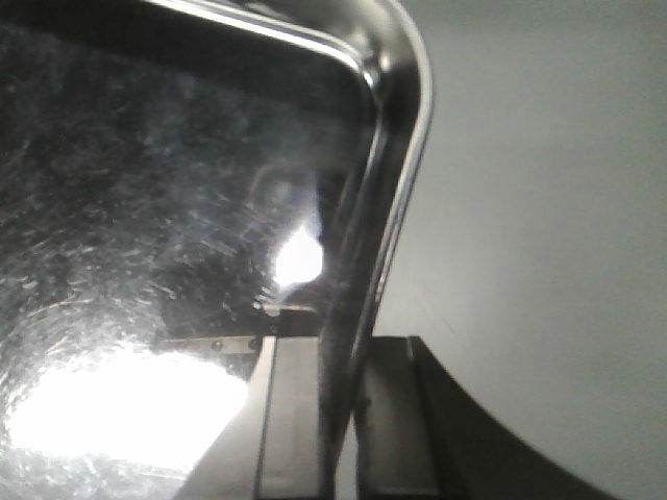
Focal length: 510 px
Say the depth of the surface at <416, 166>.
146 millimeters.

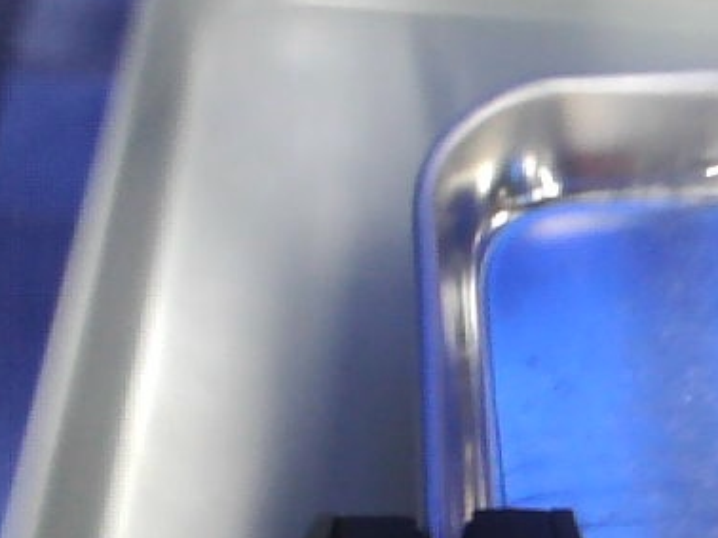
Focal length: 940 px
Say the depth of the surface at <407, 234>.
208 millimeters.

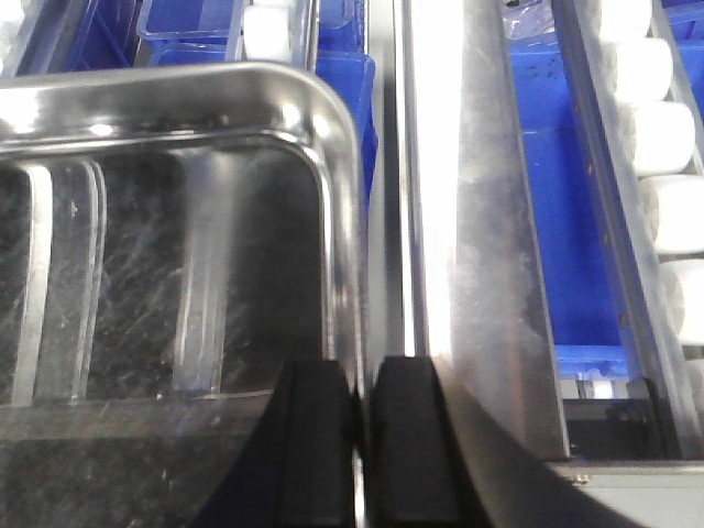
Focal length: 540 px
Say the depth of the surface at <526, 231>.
196 millimeters.

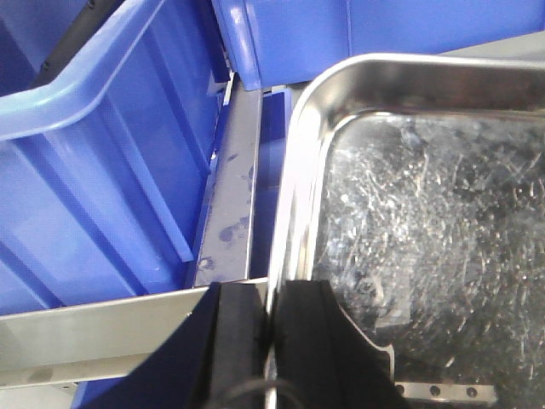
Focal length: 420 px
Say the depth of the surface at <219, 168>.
393 millimeters.

